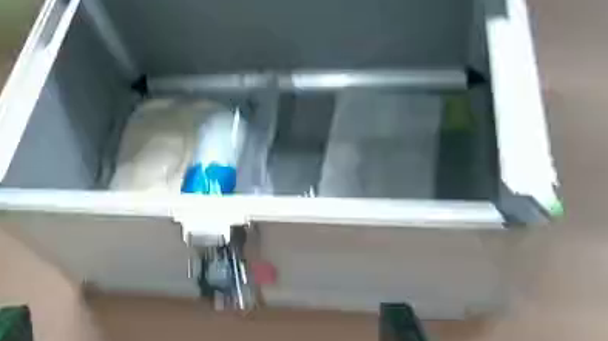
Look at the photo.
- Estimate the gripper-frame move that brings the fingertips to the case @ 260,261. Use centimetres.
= 1.5 to the right; 3.1 down; 11.1 forward
